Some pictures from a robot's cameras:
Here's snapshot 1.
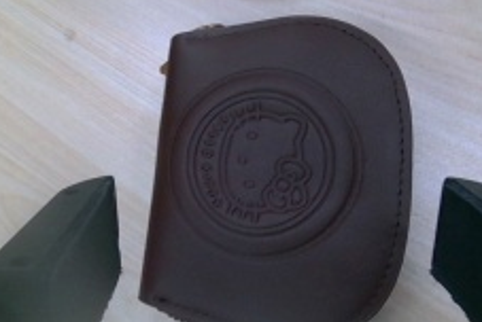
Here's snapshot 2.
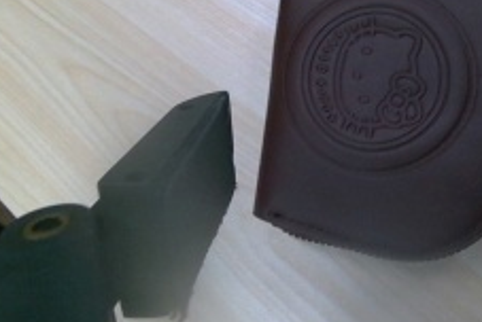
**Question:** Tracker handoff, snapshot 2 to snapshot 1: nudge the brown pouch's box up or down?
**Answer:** Down

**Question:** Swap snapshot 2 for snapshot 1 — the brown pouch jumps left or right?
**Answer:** Left

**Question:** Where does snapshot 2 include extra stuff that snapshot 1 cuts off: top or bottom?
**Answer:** Bottom

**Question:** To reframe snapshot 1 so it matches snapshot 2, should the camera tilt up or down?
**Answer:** Down

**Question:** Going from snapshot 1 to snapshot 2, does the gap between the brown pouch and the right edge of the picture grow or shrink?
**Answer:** Shrink

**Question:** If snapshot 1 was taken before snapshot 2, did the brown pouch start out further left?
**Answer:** Yes

